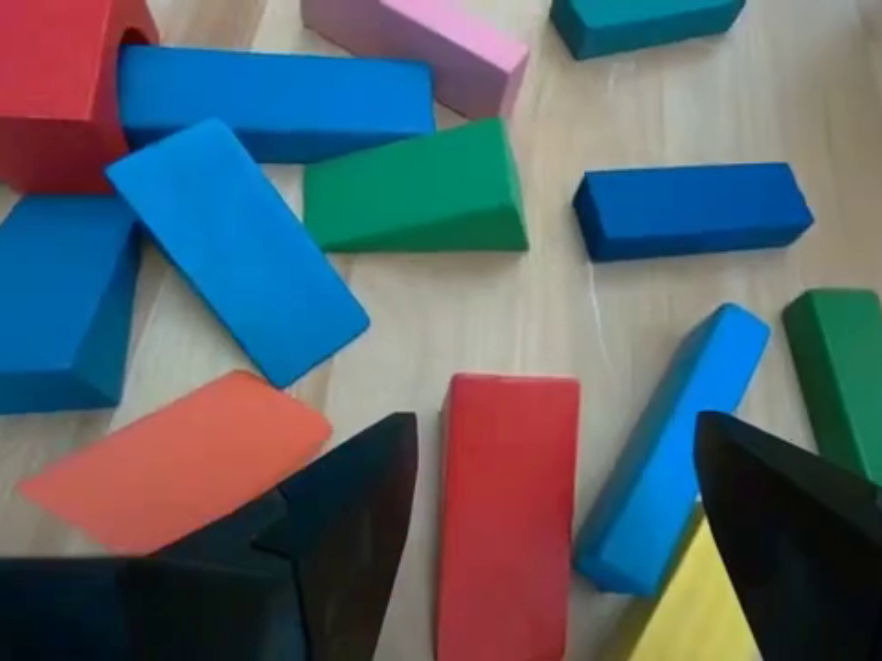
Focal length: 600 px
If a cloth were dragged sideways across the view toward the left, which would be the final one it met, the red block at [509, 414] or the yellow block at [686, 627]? the red block
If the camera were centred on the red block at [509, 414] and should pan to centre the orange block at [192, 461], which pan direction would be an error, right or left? right
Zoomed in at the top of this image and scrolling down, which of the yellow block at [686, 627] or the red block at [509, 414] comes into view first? the red block
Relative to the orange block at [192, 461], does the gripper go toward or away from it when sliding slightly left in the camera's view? toward
